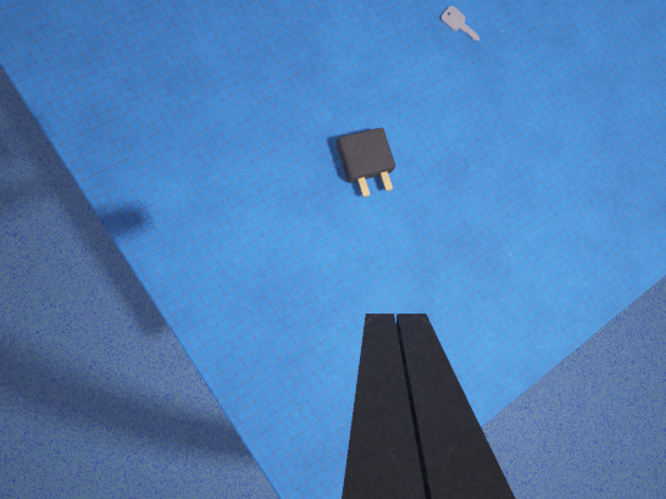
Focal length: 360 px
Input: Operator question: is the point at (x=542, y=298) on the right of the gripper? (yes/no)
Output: yes
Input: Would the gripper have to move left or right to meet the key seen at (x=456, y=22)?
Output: right
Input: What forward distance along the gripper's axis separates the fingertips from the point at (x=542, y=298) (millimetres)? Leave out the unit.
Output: 229
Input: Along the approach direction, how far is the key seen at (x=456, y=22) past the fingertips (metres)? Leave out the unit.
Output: 0.367
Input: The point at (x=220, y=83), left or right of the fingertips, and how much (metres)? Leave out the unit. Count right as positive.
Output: -0.131
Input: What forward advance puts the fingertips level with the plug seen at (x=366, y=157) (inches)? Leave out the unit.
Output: 10.1
